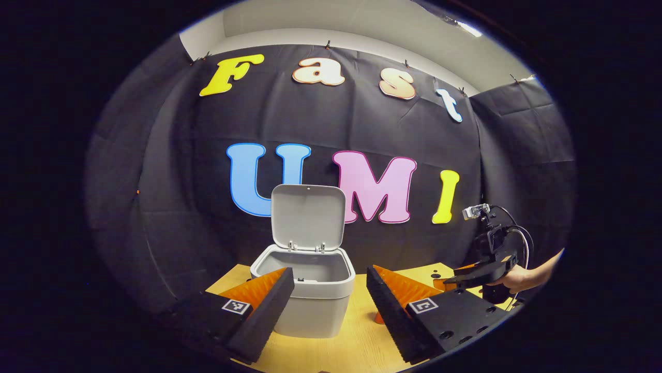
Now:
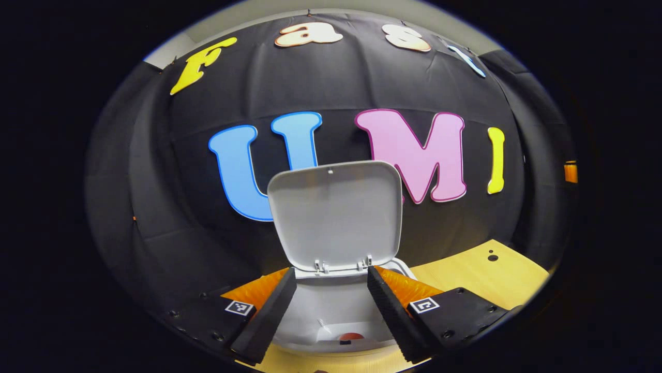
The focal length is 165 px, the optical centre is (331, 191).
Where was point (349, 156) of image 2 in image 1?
[323, 180]
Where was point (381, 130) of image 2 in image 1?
[349, 166]
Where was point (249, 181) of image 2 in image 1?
[251, 185]
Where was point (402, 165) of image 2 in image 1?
[359, 192]
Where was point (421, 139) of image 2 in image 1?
[377, 176]
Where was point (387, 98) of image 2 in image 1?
[358, 143]
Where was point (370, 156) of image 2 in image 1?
[337, 183]
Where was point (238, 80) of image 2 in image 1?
[258, 105]
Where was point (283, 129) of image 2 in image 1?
[284, 153]
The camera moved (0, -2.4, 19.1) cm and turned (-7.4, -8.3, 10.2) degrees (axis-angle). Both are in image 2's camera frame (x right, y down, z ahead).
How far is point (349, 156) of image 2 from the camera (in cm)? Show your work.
In image 1: (323, 180)
Lens distortion: small
Corrected for the turn = (323, 180) rotated by (7.4, 8.3, -10.2) degrees = (343, 158)
Parallax in x = 343 - 349 = -6 px, too small to triangulate
Depth ≈ 40.1 cm
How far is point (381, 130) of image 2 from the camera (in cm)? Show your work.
In image 1: (349, 166)
Lens distortion: too large to triangulate
Depth ≈ 37.5 cm
